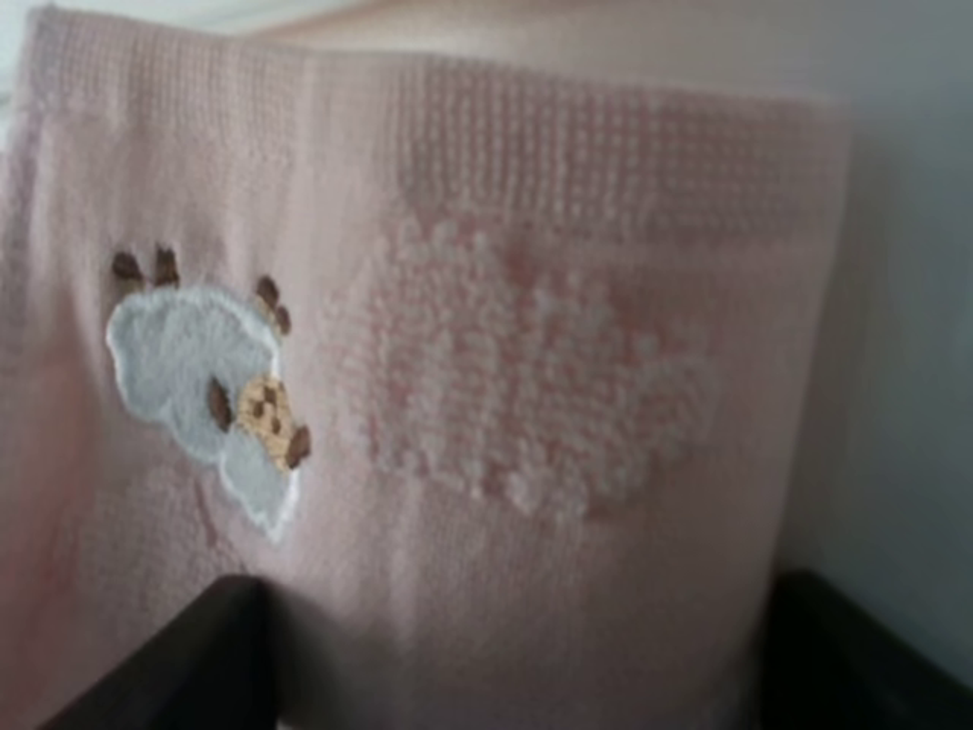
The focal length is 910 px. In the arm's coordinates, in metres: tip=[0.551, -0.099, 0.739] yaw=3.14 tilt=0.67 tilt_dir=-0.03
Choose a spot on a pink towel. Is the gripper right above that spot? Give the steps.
Pink towel: pixel (616, 300)
Spot straight below the gripper: (522, 607)
Offset right in the picture ≈ 0.011 m
Offset up in the picture ≈ 0.043 m
Picture right, in the arm's axes = (cos(yaw), sin(yaw)) = (cos(3.14), sin(3.14)) = (-1.000, 0.002)
Picture up, in the arm's axes = (-sin(yaw), cos(yaw)) = (-0.002, -1.000)
Move = offset right × picture right + offset up × picture up = 0.011 × (-1.000, 0.002) + 0.043 × (-0.002, -1.000) = (-0.011, -0.043) m
Target = tip + move = (0.551, -0.099) + (-0.011, -0.043) = (0.540, -0.142) m
Distance to move = √((-0.011)² + (-0.043)²) = 0.044 m
Lined up (within 0.02 m)? 0.044 ≥ 0.02, so no
